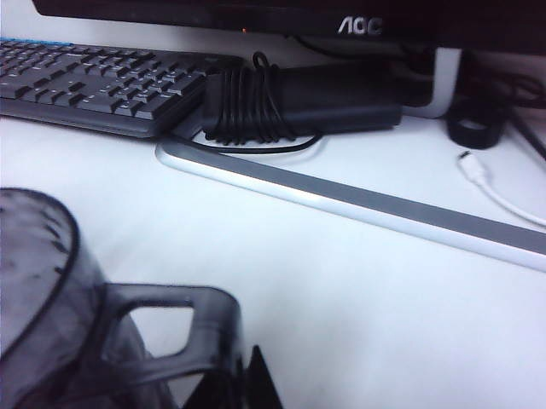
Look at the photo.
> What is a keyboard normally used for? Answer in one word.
Typing
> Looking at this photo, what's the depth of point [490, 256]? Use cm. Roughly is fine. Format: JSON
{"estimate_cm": 20}
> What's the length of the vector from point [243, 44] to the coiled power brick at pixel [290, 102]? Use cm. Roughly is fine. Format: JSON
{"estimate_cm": 12}
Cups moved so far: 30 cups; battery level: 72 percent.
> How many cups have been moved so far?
30 cups have been moved so far.
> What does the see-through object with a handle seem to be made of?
It seems to be made of clear plastic or glass.
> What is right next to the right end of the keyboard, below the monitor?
A black block with a black cable wrapped around it is next to the keyboard.
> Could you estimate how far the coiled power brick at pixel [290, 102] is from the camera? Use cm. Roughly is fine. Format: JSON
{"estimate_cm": 29}
